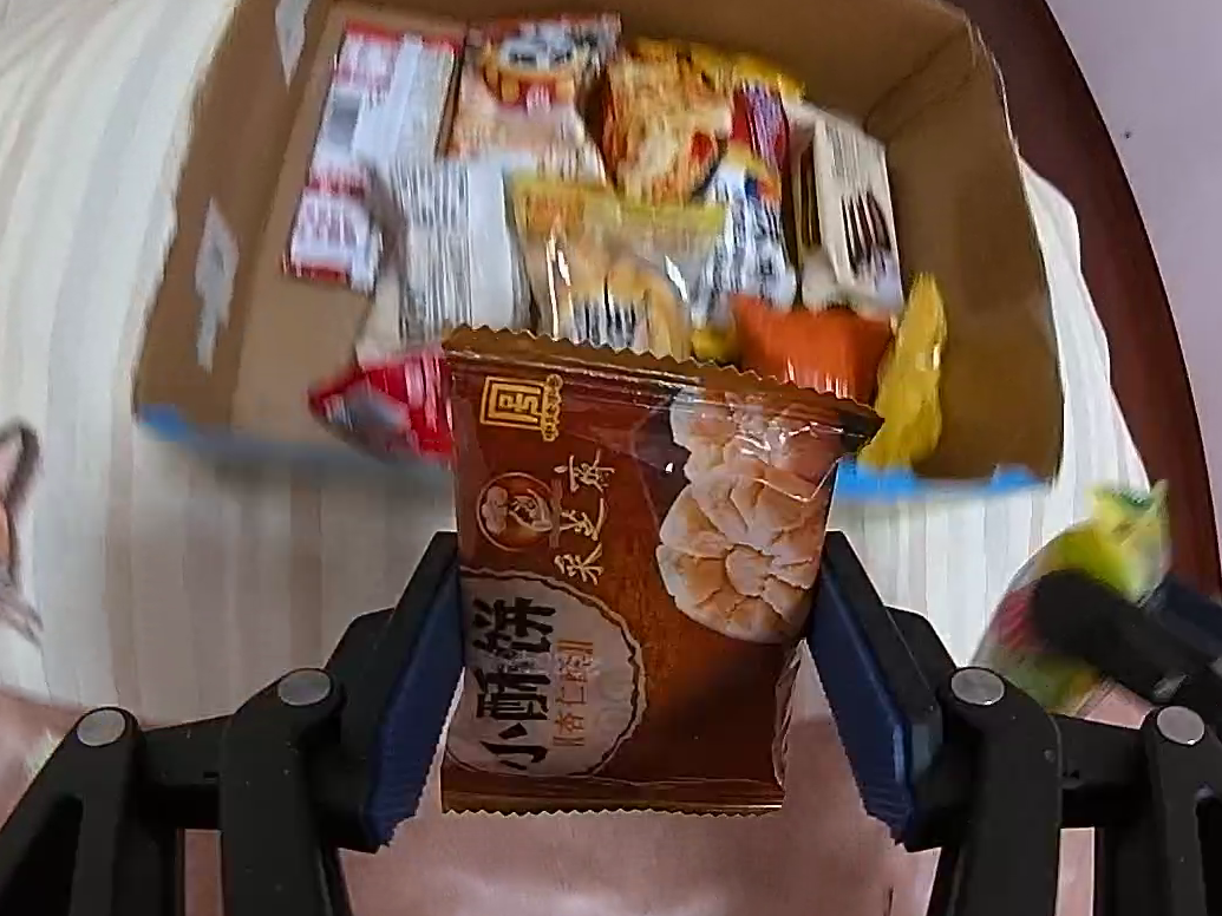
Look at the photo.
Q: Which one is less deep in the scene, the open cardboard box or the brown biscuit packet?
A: brown biscuit packet
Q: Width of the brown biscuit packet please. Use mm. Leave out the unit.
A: 55
